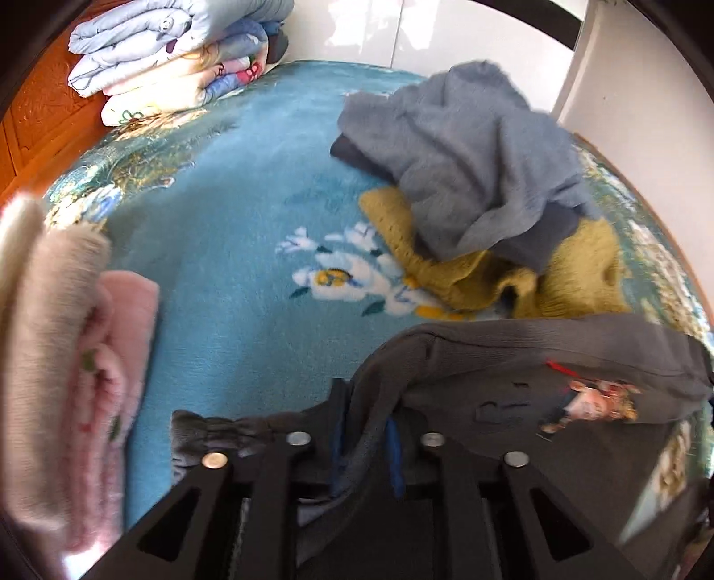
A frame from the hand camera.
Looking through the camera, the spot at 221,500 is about 5.3 cm away.
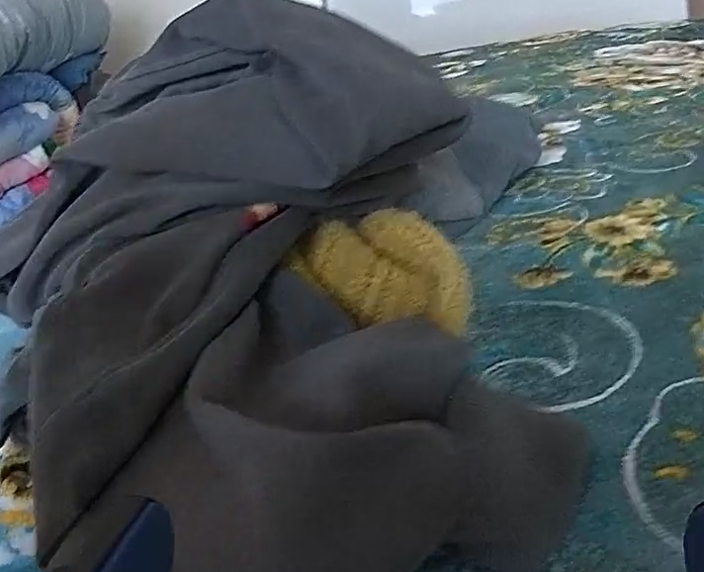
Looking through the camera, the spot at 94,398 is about 18.9 cm away.
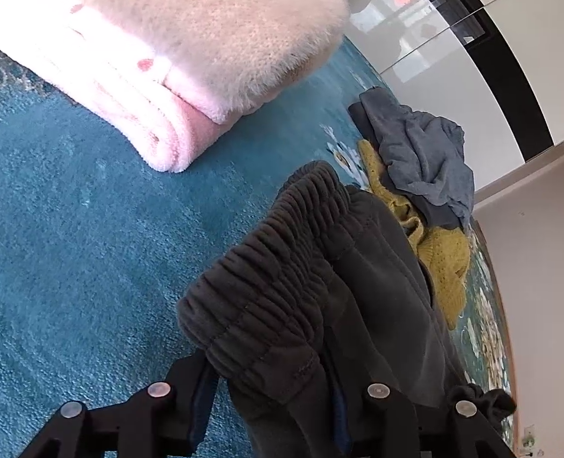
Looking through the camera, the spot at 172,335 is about 12.0 cm away.
